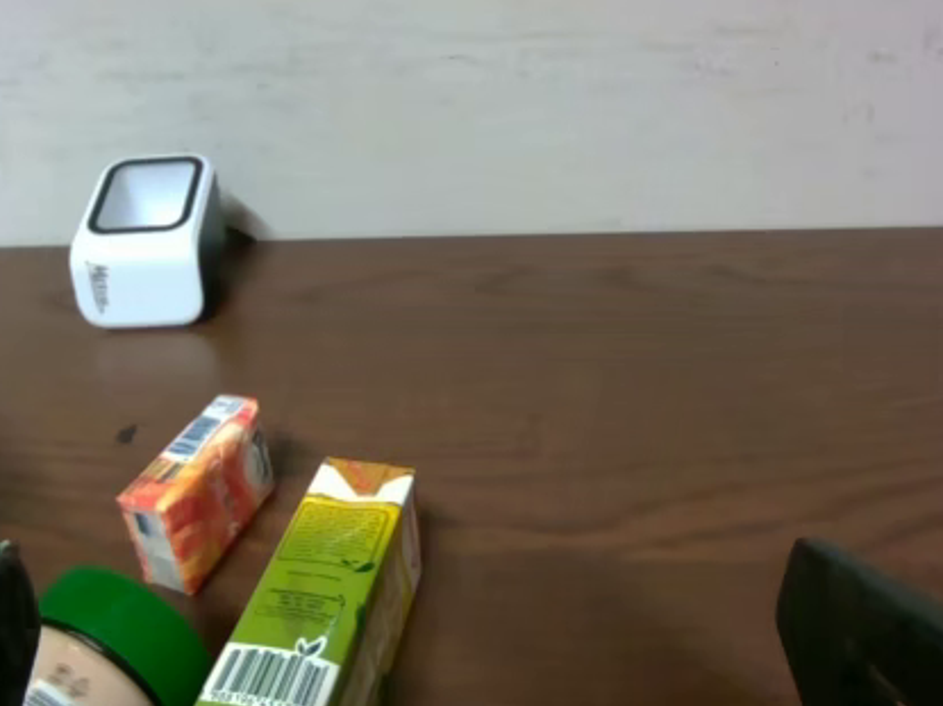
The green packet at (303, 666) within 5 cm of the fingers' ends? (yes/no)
no
